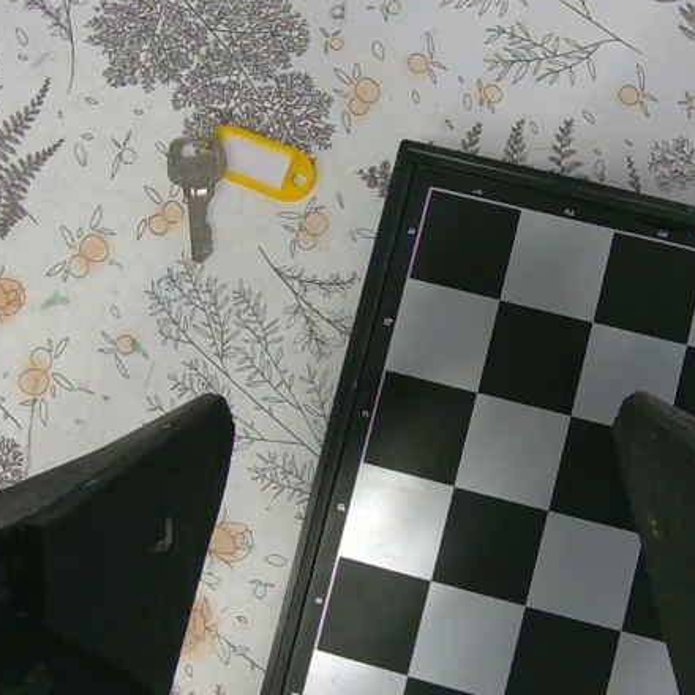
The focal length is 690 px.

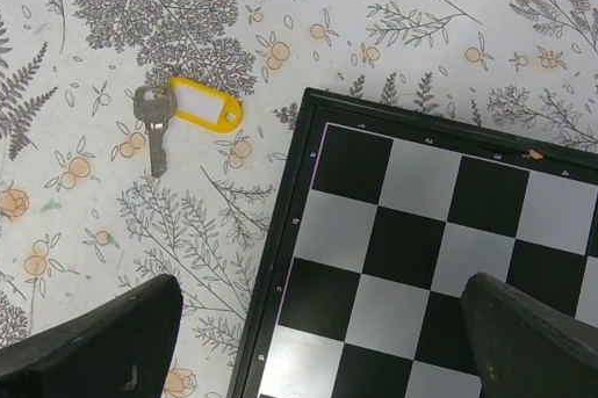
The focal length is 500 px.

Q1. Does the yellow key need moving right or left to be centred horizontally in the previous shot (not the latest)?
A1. right

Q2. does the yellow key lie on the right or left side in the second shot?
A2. left

